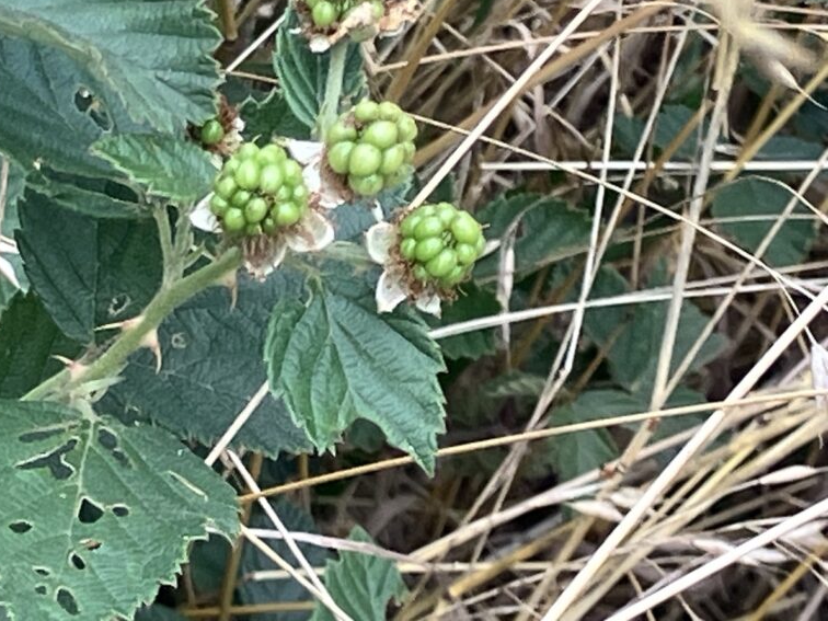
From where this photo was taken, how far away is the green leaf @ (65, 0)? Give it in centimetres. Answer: 27.5 centimetres
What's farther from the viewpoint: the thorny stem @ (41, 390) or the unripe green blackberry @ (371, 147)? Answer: the thorny stem
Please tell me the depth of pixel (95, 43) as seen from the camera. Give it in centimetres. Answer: 27.0 centimetres
